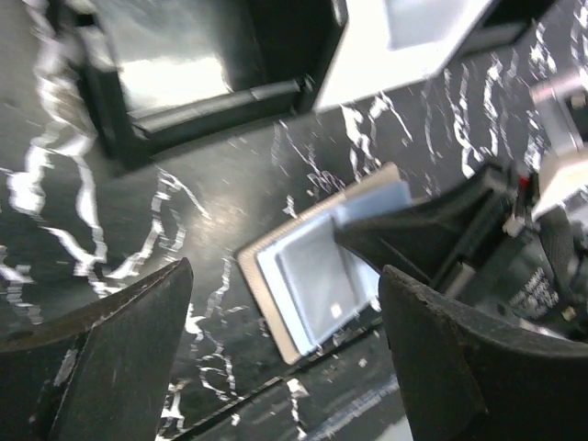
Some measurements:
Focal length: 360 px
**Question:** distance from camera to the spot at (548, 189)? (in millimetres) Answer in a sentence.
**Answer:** Seen from the camera, the spot at (548, 189) lies at a depth of 183 millimetres.

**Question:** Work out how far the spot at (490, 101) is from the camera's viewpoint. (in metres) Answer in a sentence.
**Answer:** The camera is separated from the spot at (490, 101) by 0.369 metres.

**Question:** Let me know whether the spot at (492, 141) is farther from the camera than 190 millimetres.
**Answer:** Yes.

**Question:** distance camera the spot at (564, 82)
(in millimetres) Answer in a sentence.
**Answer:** Looking through the camera, the spot at (564, 82) is about 167 millimetres away.

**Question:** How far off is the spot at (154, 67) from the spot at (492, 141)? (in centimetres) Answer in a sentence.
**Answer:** A straight line from the spot at (492, 141) to the spot at (154, 67) would be 34.5 centimetres long.

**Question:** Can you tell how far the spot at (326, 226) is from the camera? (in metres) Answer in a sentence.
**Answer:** The range from the camera to the spot at (326, 226) is 0.278 metres.

